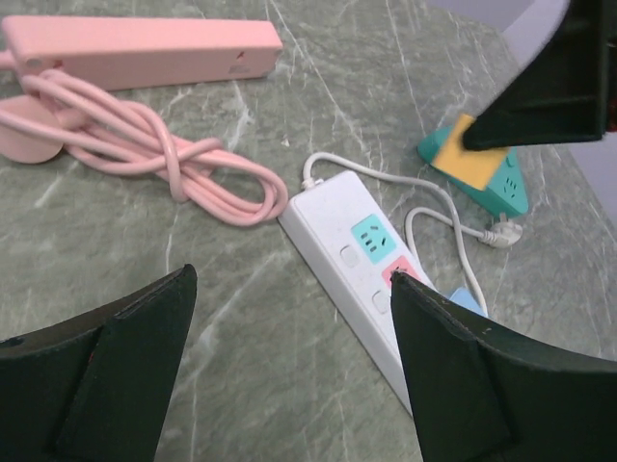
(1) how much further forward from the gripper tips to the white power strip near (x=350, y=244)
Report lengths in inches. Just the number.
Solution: 3.8
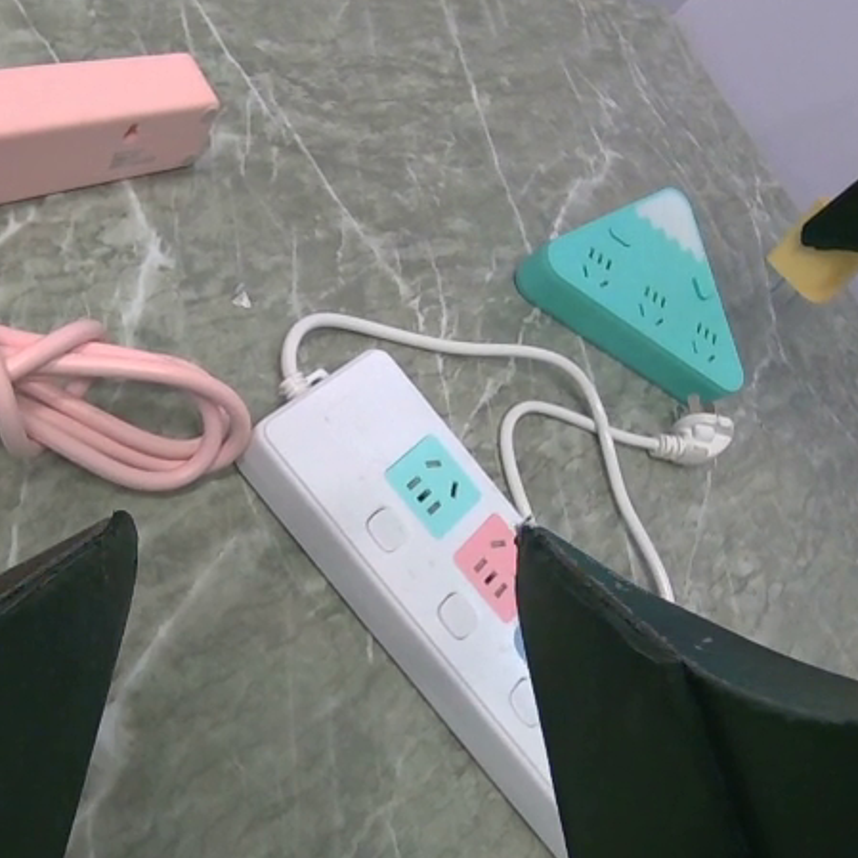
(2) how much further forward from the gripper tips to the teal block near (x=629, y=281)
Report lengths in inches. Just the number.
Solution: 10.4
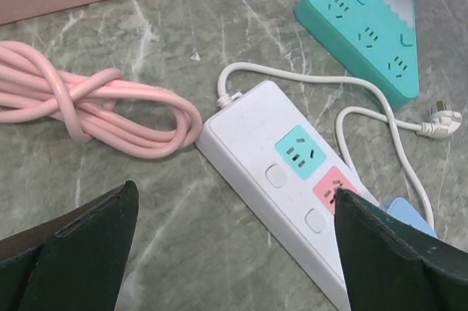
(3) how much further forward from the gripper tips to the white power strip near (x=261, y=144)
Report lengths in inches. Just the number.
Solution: 3.9
